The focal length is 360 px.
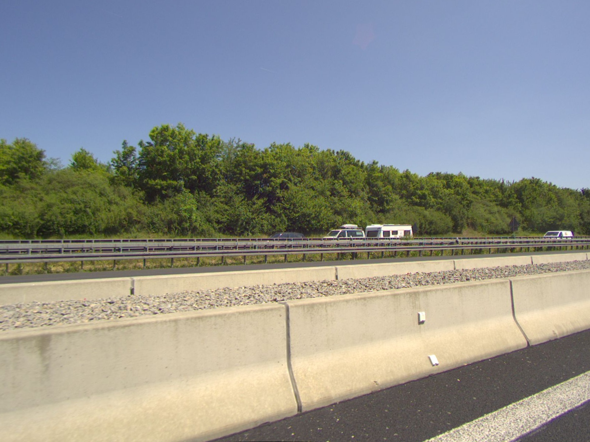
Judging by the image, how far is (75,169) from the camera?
40.0 meters

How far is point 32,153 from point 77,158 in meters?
6.31

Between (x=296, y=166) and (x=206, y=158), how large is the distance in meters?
12.6

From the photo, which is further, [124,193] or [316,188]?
[316,188]

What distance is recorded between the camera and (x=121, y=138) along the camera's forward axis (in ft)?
139

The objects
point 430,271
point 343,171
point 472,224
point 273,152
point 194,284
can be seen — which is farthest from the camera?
point 472,224

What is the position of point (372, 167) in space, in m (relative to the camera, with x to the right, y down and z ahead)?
(12.67, -8.41, 60.24)

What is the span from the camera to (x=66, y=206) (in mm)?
34626

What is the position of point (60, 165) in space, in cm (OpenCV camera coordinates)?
(-2700, -611, 4054)

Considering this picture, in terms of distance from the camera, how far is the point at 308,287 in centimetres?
503

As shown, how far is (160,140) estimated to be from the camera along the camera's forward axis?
4347cm

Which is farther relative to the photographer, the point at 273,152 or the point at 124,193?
the point at 273,152

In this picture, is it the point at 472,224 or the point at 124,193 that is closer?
the point at 124,193

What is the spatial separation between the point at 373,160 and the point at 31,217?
46654mm

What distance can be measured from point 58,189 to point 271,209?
24292 millimetres

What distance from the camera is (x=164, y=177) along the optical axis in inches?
1713

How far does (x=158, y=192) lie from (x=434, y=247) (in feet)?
99.0

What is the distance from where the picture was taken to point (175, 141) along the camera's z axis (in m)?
46.6

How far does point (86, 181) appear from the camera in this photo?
39.7 meters

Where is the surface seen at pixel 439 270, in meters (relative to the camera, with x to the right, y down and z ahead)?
(2.78, 0.92, 7.18)

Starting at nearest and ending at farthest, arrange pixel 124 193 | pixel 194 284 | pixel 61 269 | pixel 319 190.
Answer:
1. pixel 194 284
2. pixel 61 269
3. pixel 124 193
4. pixel 319 190

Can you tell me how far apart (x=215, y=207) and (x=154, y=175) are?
28.0 feet

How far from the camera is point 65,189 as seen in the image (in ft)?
123
